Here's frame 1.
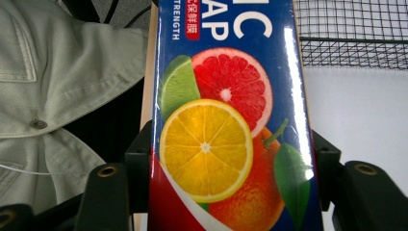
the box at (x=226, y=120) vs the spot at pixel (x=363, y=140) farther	The spot at pixel (x=363, y=140)
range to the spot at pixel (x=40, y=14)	12.5 inches
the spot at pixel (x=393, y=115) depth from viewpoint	10.9 inches
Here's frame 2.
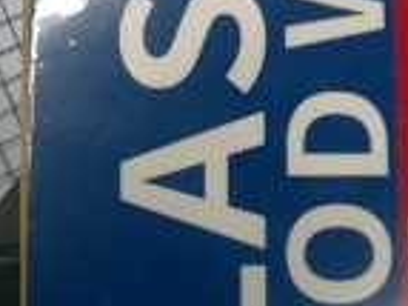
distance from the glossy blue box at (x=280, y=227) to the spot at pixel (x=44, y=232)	1.1 inches
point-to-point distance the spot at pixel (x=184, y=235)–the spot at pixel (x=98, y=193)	0.4 inches
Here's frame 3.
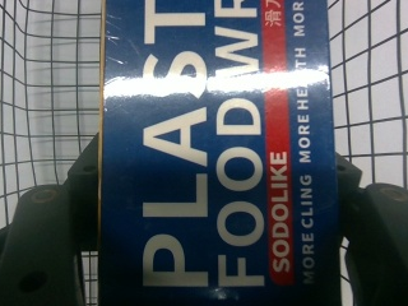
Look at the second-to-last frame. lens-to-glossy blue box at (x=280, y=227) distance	2.7 inches
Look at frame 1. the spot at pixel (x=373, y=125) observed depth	10.9 inches
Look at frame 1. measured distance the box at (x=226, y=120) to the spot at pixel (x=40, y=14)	15.5 inches
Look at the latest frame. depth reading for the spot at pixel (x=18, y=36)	5.6 inches
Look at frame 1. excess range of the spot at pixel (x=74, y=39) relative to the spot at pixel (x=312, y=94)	1.8 inches
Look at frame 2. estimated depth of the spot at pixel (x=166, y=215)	2.7 inches
